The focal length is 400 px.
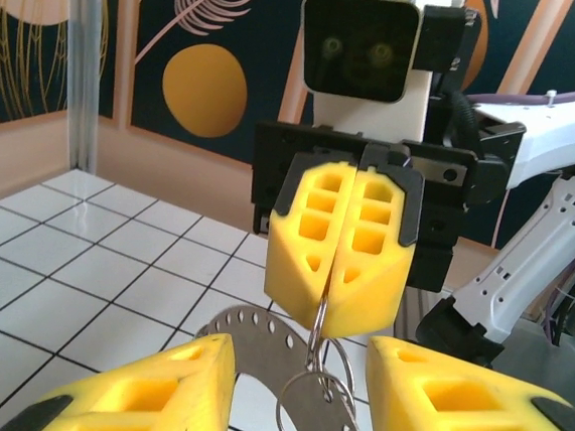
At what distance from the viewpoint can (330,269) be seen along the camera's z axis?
0.129 meters

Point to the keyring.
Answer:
(314, 377)

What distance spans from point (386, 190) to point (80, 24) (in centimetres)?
82.6

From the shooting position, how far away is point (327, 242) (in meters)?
0.133

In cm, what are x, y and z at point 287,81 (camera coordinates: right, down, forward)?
(0.0, -24.8, 73.1)

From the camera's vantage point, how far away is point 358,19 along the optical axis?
0.145 meters

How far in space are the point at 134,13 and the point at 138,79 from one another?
12.0cm

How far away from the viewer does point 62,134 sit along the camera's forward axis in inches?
33.06

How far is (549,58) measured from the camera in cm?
60.7

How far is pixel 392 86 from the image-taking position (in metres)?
0.160

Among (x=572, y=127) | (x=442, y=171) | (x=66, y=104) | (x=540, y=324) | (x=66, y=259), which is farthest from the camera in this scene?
(x=66, y=104)

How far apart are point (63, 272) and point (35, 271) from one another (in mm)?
35

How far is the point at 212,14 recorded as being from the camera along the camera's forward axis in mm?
716

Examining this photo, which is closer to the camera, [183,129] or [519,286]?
[519,286]

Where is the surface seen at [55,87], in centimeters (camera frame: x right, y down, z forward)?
(-45.4, -25.2, 77.7)

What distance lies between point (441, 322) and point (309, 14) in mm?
420

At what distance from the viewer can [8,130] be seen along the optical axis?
707 millimetres

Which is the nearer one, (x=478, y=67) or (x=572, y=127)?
(x=572, y=127)
